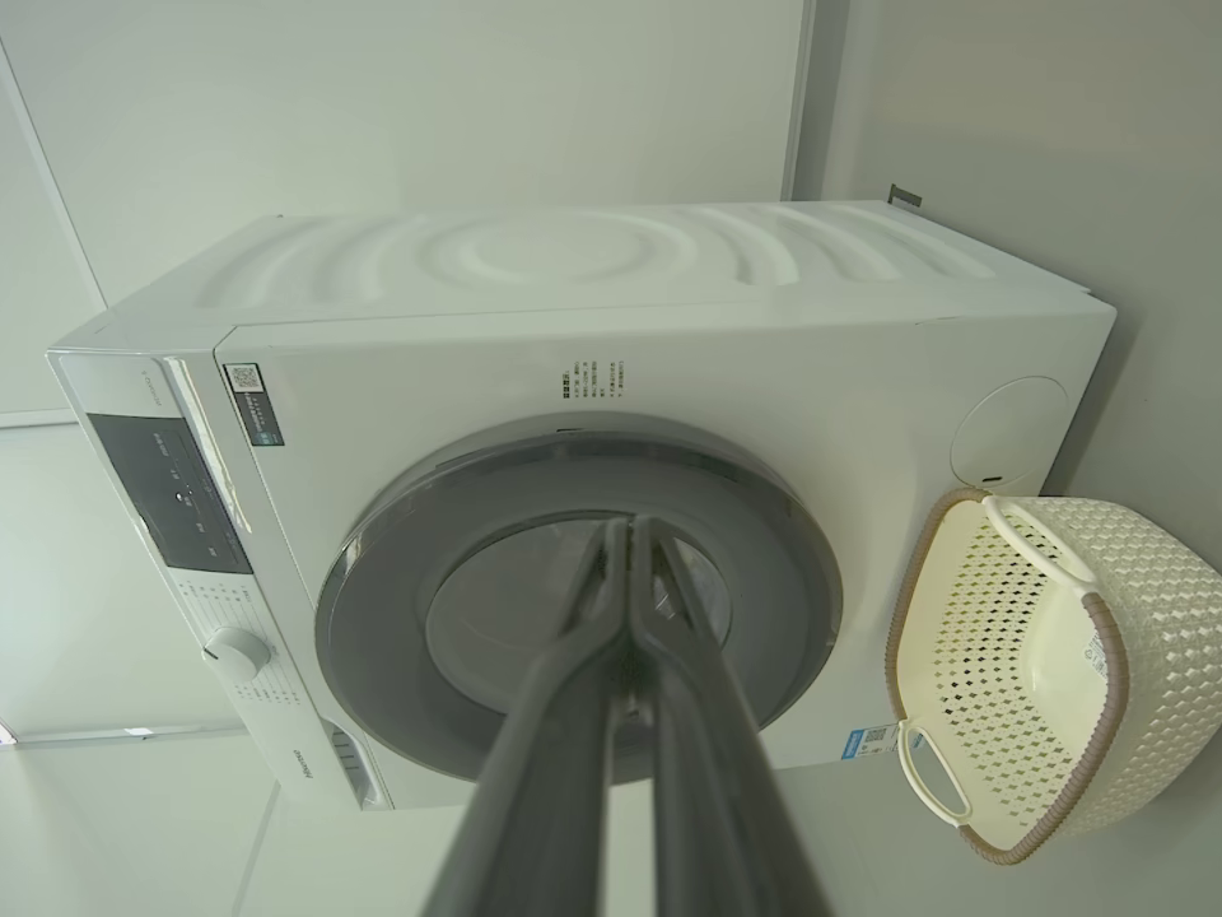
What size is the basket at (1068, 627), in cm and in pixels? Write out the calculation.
True span: about 30.2 cm
Edges: (925, 803), (1153, 524)
Span in pixels = sqrt((1153 - 925)^2 + (803 - 524)^2) = 360 px
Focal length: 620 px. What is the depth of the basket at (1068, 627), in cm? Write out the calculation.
Depth = focal length * true span / span in pixels = 620 * 30.2 / 360 = 52.0 cm
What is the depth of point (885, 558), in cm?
57.2
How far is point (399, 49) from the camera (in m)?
0.811
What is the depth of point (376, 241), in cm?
59.2
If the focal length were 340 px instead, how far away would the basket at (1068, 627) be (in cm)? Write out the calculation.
Depth = focal length * true span / span in pixels = 340 * 30.2 / 360 = 28.5 cm
